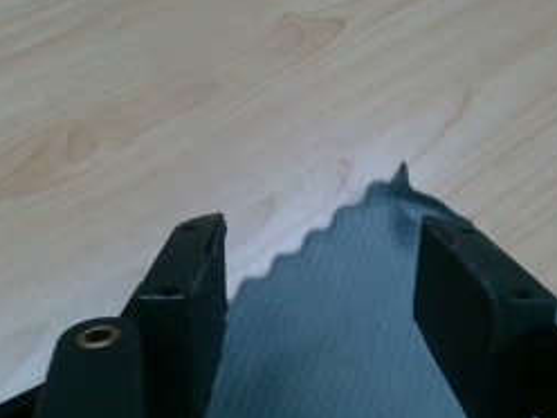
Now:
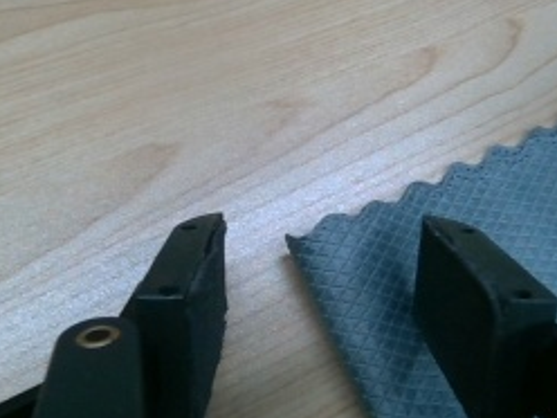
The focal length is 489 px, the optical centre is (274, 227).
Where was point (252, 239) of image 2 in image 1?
hidden
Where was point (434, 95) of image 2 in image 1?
[272, 244]
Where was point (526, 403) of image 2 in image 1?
on the gripper
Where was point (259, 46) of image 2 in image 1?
[119, 218]
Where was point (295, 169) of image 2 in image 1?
hidden
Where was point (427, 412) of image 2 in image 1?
out of view
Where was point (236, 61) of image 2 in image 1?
[99, 236]
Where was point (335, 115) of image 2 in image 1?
hidden
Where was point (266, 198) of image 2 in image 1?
hidden
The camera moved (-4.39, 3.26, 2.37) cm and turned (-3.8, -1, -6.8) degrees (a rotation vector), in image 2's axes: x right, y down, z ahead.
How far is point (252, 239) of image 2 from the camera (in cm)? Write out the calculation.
Match in image 1: hidden, so can't triangulate
Depth ≈ 11.7 cm
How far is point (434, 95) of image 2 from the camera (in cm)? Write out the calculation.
Match in image 1: (272, 244)
Lens distortion: small
Corrected for the turn = (272, 244) rotated by (3.8, 1, 6.8) degrees = (280, 212)
Parallax in x = 280 - 434 = -154 px
Pixels from centre = 280 - 274 = 6 px
Depth = (focal length · move right - pixels from centre · move ahead) / parallax = (489 · (-4.39) - 6 · 2.37) / (-154) = (-2146.71 - 14.22) / (-154) = -2160.93 / (-154) = 14.0 cm
